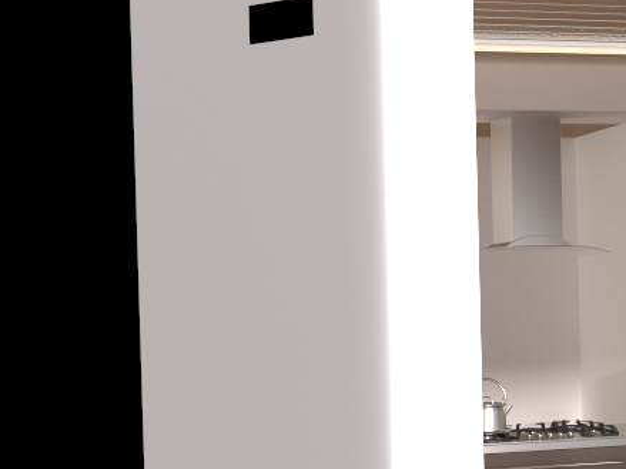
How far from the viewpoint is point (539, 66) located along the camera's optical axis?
5.94 m

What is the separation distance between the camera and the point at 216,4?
6.59ft

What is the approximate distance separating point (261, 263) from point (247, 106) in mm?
248

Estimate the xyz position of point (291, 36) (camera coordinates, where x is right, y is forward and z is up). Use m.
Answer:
(-0.03, 2.04, 0.31)

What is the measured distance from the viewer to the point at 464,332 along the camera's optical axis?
2111 mm

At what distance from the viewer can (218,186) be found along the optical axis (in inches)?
78.5

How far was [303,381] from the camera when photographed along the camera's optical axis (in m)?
2.01

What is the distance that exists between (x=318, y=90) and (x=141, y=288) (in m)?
0.43

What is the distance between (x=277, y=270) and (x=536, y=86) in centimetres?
410

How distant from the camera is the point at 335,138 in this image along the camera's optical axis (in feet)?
6.71

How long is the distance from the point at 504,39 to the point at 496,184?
2.58 feet

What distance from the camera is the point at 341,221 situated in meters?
2.04

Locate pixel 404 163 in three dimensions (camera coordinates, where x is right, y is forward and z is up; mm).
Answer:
(148, 2072, 115)

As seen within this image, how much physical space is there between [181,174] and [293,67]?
0.82ft

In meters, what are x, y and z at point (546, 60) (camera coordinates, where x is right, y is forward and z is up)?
(1.08, 5.95, 0.80)

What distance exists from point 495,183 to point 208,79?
4242 millimetres

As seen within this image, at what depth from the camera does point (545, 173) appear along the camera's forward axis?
5.96 meters

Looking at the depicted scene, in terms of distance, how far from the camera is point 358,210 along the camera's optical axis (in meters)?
2.05
